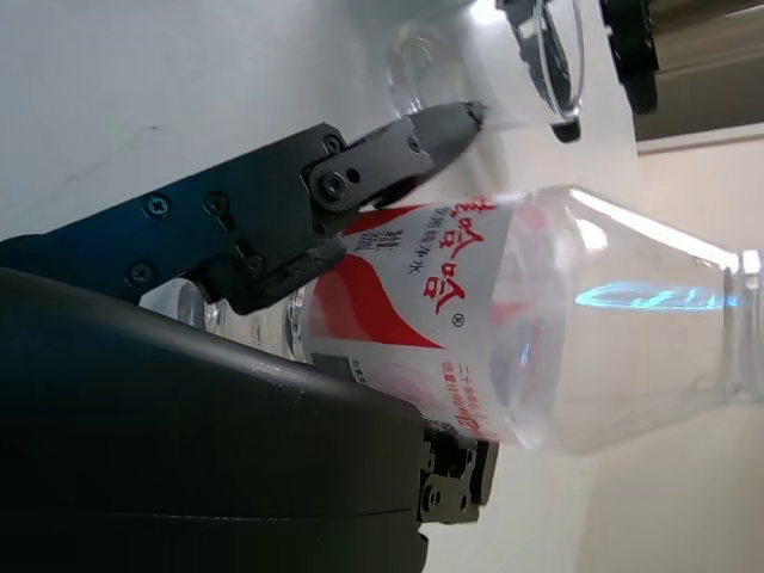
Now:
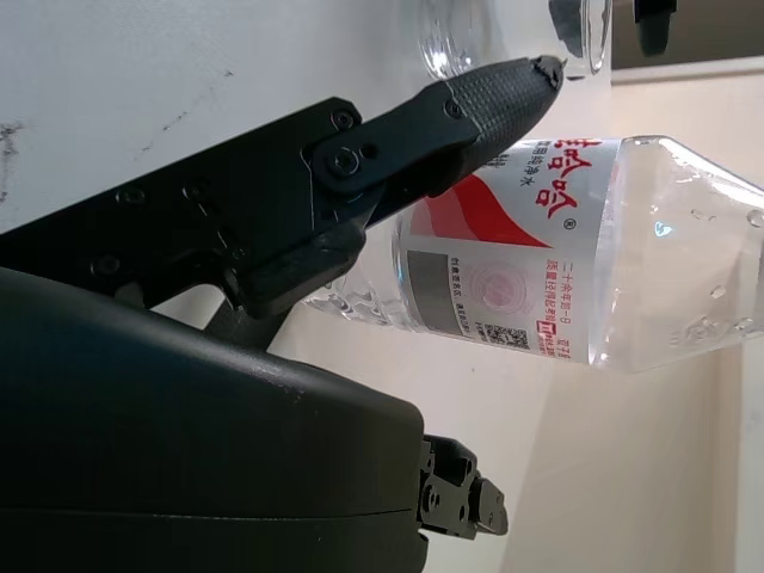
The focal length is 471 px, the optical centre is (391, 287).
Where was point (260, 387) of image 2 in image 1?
on the gripper
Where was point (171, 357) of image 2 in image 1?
on the gripper
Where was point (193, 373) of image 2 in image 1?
on the gripper
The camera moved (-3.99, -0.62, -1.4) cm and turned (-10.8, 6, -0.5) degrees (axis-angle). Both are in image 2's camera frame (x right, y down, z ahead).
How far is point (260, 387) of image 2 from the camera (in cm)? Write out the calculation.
In image 1: it moves with the camera, so can't triangulate
Estimated depth ≈ 6.2 cm
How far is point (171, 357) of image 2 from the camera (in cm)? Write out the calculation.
In image 1: it moves with the camera, so can't triangulate
Estimated depth ≈ 5.5 cm
